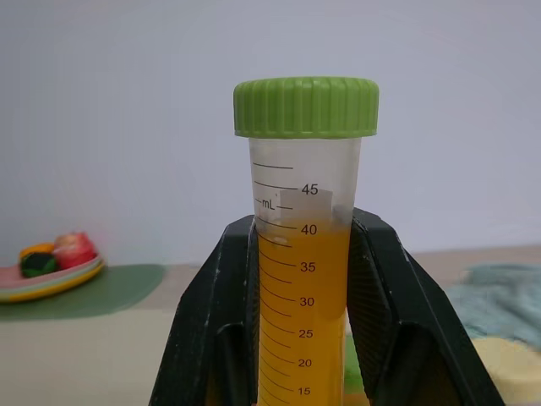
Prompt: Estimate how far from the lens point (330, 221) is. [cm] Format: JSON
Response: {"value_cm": 7.6}

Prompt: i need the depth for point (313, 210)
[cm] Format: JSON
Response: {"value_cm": 7.4}

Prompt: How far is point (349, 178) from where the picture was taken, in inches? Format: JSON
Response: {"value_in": 3.0}

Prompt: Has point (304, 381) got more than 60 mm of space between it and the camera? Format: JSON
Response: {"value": true}

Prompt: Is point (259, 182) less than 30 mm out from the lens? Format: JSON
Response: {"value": false}

